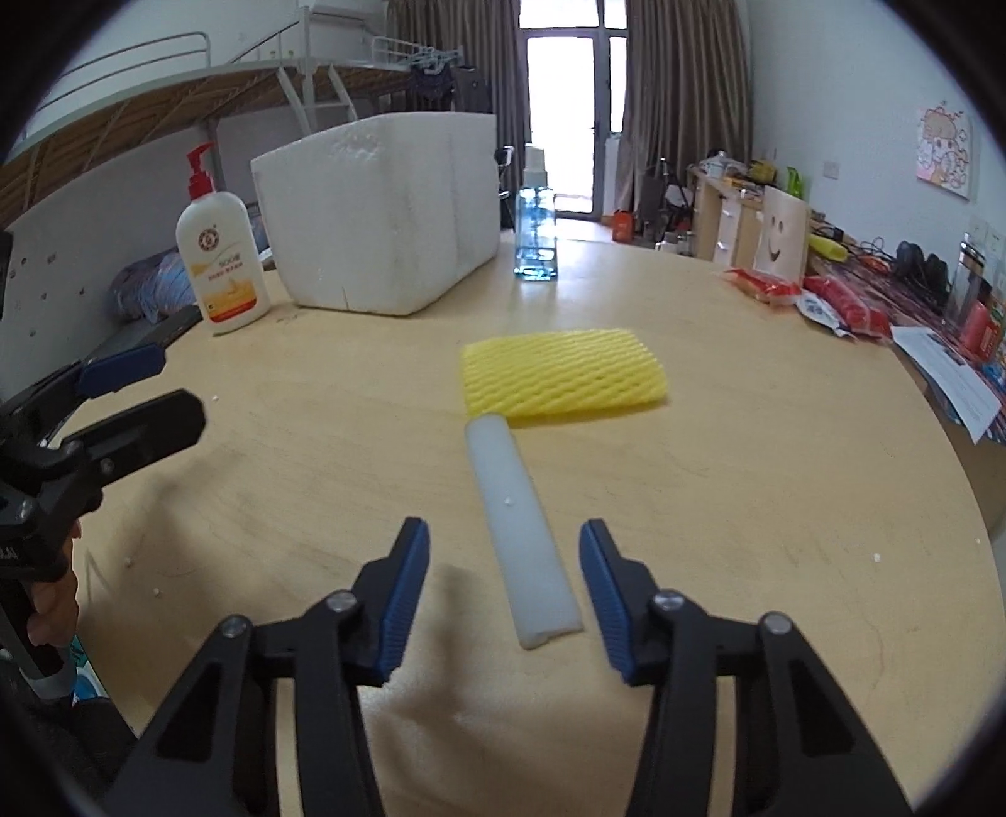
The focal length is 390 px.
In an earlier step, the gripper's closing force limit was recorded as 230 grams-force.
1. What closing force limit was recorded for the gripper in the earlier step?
The recorded closing force limit was 230 grams-force.
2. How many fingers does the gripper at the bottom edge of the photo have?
The gripper at the bottom edge has two fingers.
3. Not the length, the width: how wide is the white foam stick at (525,540)?
2.2 cm.
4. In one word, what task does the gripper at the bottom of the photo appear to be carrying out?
Grasping
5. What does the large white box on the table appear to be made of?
The large white box appears to be made of polystyrene foam.
